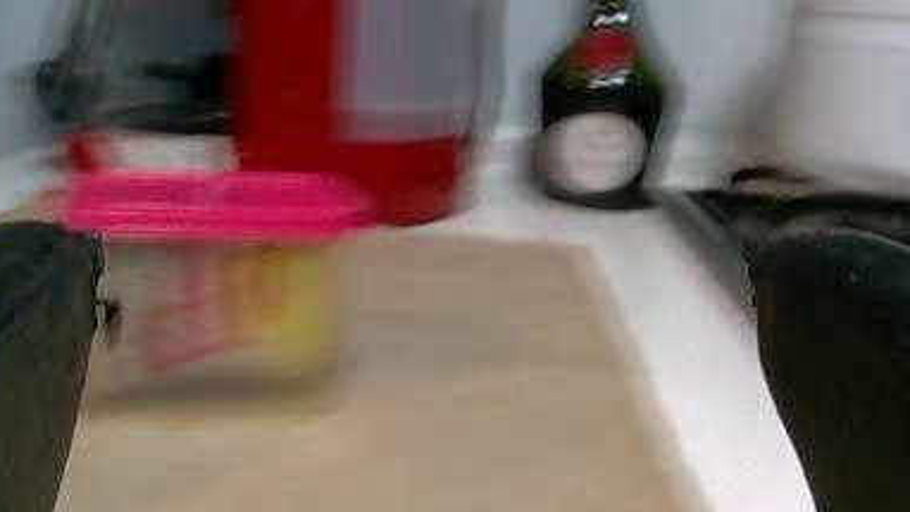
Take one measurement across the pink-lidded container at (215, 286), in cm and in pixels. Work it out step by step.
Real size: about 7.4 cm
Endpoints: (215, 172), (215, 391)
Apparent size = 391 - 172 = 219 px
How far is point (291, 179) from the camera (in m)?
0.33
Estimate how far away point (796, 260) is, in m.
0.09
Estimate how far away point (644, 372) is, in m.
0.36
